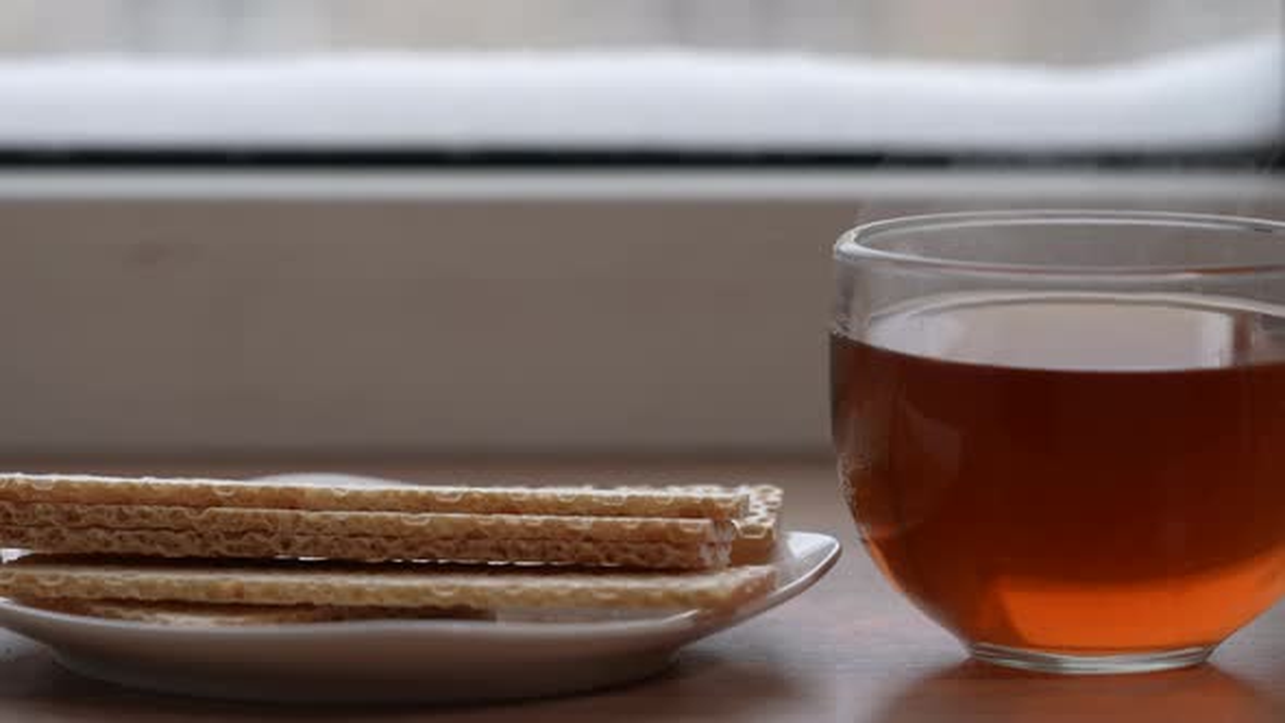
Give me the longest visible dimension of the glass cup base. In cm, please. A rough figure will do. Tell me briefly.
Judging from the image, the glass cup base is about 4 cm long.
